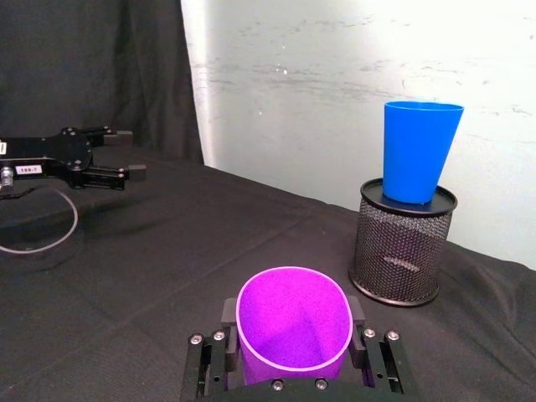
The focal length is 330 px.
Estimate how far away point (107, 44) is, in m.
0.803
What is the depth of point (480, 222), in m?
0.652
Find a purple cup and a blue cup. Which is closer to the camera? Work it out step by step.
Purple cup: pixel (295, 324), depth: about 17.0 cm
Blue cup: pixel (420, 130), depth: about 25.9 cm
Compare the depths: 17.0 < 25.9
Answer: purple cup
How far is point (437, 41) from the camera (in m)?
0.606
